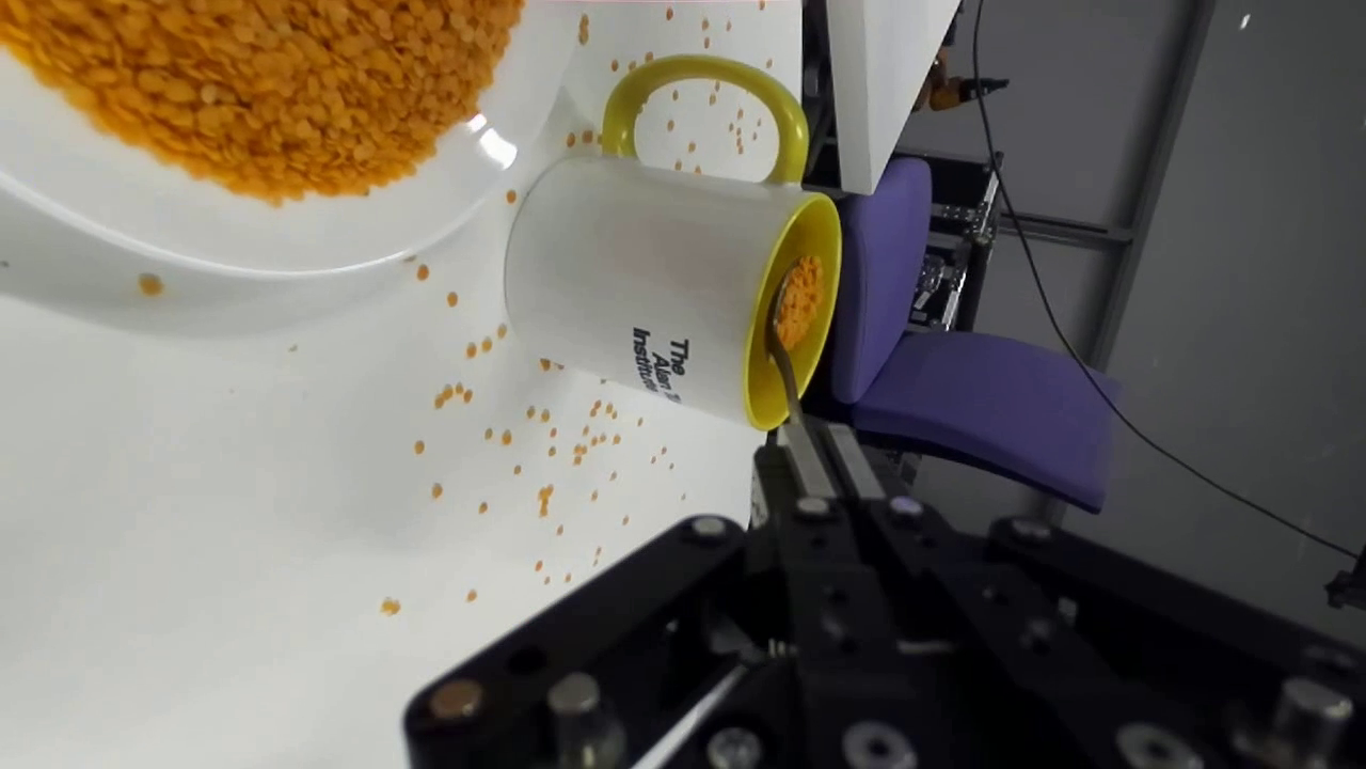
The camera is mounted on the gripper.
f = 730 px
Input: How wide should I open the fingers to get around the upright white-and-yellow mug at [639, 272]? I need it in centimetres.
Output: 11.4 centimetres
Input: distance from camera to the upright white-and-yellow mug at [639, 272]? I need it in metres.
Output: 0.229 metres
